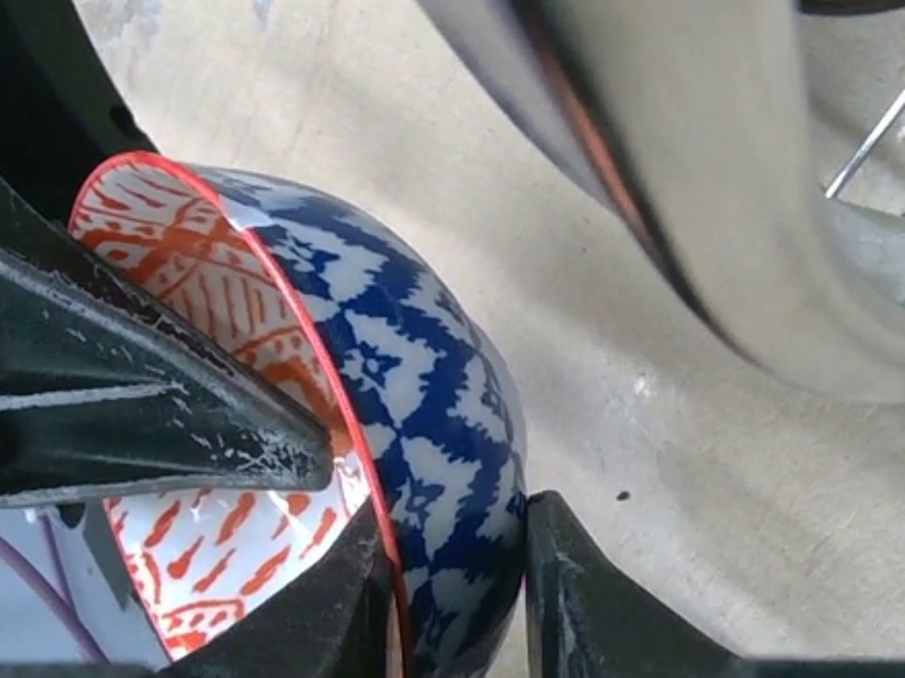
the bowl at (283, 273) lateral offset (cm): left by 2.4
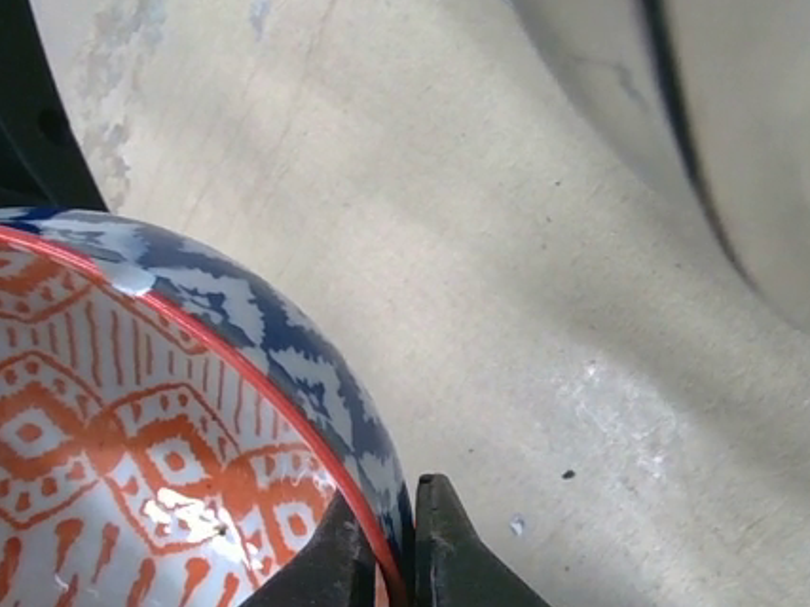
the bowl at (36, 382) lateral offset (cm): left by 7.0
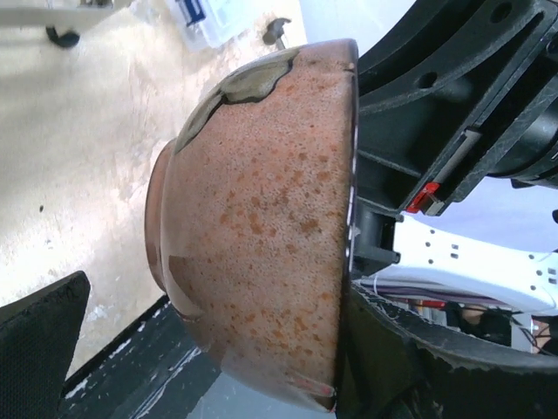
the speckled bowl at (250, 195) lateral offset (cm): right by 1.5
